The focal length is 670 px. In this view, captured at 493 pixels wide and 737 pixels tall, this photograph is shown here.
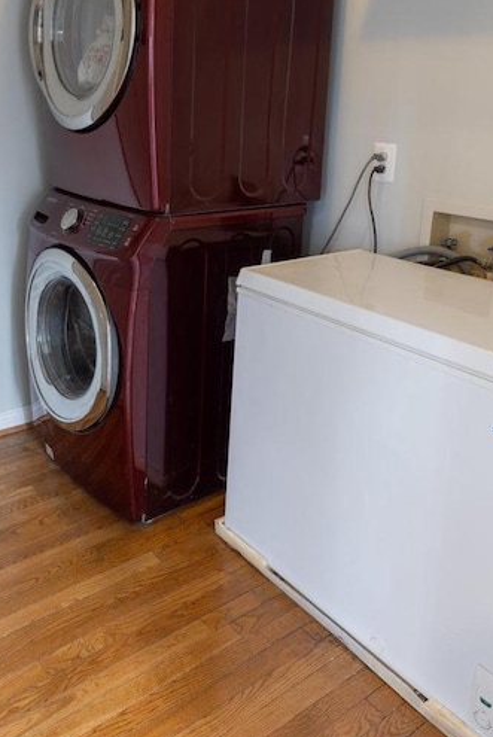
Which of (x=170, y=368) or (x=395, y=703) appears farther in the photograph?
(x=170, y=368)

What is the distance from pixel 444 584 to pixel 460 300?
58 centimetres

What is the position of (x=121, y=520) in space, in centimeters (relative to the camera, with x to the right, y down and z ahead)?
(-38, 44, 207)

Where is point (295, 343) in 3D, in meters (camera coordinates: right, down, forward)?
(0.11, -0.07, 1.61)

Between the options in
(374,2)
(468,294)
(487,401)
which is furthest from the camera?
(374,2)

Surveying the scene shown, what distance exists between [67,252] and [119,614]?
96 centimetres

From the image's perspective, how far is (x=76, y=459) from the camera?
2.12 m

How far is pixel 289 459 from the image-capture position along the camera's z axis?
171 cm

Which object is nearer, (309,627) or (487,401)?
(487,401)

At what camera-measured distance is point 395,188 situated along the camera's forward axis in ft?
6.51

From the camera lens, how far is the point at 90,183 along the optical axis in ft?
6.14

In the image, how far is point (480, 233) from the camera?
185cm

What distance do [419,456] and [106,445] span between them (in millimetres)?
925

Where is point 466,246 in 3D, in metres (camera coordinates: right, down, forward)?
(0.60, -0.35, 1.88)

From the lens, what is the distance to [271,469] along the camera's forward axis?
1.78 meters

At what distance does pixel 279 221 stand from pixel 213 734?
1.32 meters

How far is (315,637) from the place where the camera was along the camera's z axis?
1734mm

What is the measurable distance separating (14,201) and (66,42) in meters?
0.64

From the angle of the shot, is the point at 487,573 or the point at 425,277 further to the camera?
the point at 425,277

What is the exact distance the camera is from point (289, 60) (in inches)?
72.9

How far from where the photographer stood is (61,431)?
2148 mm

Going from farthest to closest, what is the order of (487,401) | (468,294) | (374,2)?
1. (374,2)
2. (468,294)
3. (487,401)

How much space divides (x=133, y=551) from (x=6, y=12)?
5.66 feet
